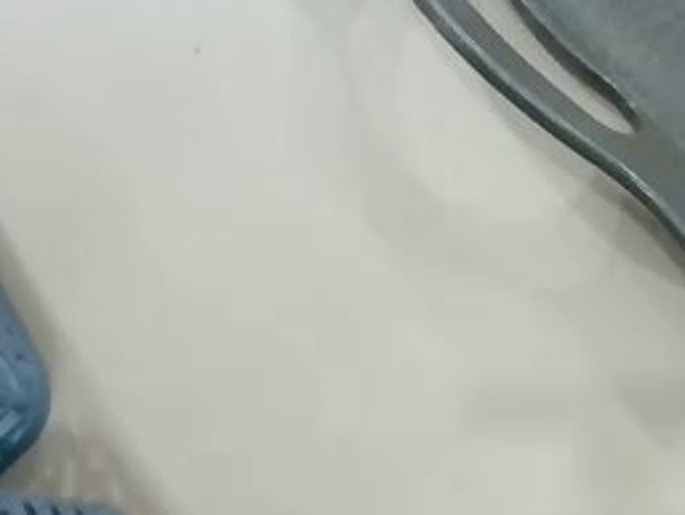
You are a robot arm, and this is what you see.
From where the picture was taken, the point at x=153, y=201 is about 0.29 metres away.
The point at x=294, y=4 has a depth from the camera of 0.29 metres.
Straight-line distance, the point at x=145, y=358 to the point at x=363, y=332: 0.07 metres.
